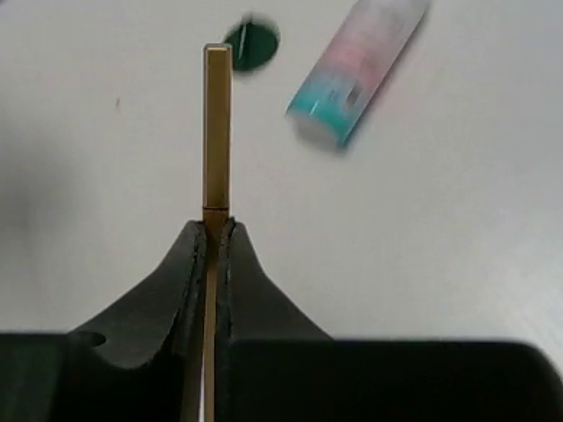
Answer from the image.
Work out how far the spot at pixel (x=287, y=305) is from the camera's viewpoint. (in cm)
Roughly 9.2 cm.
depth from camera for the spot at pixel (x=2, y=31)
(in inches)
Roughly 24.4 in from the viewpoint.
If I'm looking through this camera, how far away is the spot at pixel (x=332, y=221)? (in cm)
Close to 38.8 cm.
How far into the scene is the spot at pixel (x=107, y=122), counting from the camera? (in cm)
It's about 50.0 cm away.
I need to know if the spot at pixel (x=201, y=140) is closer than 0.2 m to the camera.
no
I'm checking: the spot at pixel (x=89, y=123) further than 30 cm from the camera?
yes
